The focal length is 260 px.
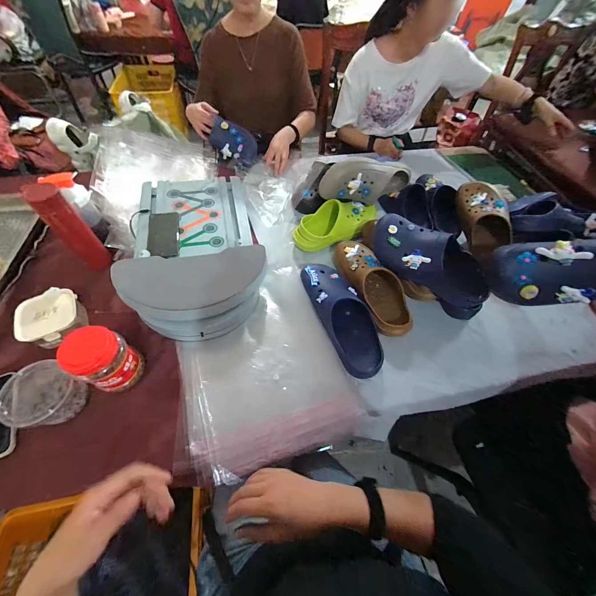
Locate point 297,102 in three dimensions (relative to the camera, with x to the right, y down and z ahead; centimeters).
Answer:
(-0.1, -75.5, 101.6)

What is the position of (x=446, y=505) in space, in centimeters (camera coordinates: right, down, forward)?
(49.7, 69.3, 87.6)

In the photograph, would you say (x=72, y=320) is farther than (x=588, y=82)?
No

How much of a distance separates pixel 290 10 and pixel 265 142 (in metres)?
1.34

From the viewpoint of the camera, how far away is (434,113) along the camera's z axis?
1.34 m

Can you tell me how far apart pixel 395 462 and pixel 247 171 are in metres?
1.20

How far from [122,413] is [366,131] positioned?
4.155ft

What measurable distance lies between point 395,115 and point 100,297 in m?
1.18

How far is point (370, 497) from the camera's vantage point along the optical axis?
14.82 inches

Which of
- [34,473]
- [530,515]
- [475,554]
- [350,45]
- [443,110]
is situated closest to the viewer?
[34,473]

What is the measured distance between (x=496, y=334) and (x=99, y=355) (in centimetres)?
82.5

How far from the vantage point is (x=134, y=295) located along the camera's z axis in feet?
1.75

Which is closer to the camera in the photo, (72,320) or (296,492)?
(296,492)

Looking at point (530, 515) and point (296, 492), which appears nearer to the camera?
point (296, 492)

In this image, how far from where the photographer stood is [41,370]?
0.49 metres

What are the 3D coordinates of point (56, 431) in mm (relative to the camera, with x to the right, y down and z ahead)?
(-454, 250, 492)

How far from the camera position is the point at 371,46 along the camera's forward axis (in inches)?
34.82

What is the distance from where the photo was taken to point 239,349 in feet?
1.92

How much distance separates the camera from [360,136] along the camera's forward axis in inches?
42.11

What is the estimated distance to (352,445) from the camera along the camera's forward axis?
1.03 meters

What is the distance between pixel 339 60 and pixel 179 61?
50.88 inches

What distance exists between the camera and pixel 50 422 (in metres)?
0.47

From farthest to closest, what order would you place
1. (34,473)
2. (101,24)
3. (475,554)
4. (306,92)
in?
(101,24) → (306,92) → (475,554) → (34,473)
